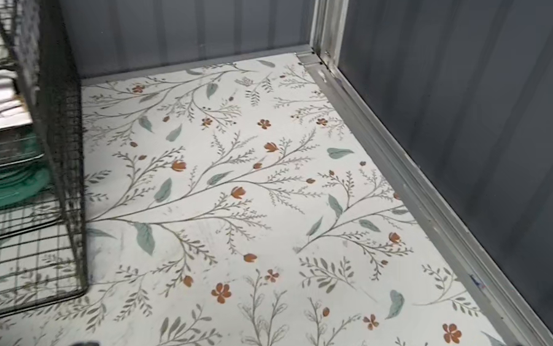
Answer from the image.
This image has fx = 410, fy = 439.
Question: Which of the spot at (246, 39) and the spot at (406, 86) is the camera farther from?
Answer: spot at (246, 39)

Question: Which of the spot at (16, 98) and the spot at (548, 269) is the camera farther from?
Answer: spot at (548, 269)

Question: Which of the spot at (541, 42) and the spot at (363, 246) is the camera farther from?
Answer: spot at (363, 246)

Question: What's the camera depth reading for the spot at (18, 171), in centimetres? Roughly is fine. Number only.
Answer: 31

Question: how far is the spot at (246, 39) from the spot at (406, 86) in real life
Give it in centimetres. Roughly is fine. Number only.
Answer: 26

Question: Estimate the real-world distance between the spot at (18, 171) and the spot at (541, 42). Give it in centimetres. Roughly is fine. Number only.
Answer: 43

